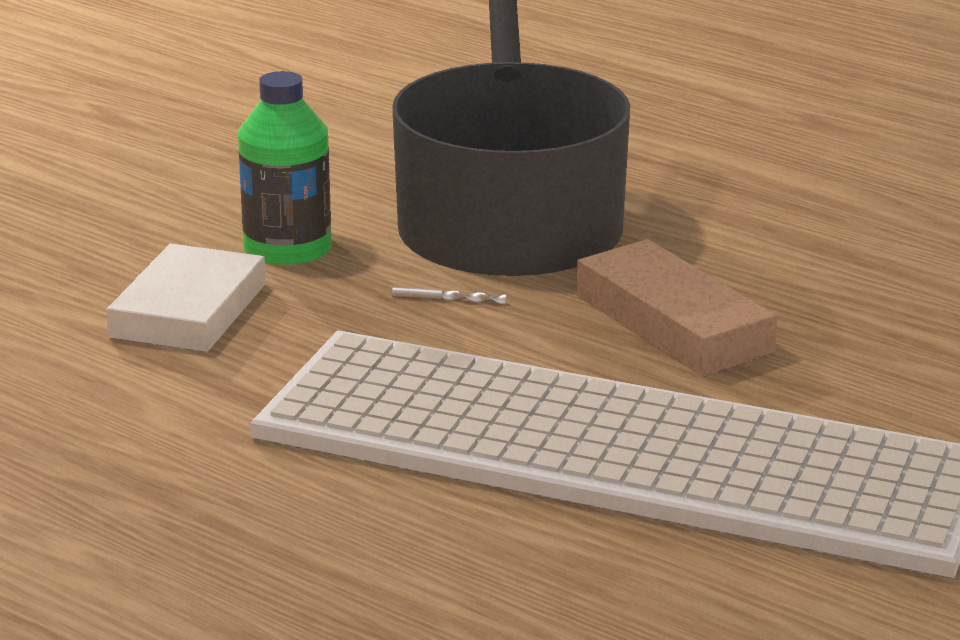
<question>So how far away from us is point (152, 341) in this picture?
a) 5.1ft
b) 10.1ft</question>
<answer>a)</answer>
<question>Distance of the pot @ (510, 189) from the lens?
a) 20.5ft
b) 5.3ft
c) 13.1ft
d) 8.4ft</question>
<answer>b)</answer>
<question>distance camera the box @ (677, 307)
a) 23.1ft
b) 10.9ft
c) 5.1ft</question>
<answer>c)</answer>
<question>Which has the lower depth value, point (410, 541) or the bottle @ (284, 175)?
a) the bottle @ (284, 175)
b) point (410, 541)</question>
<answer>b)</answer>
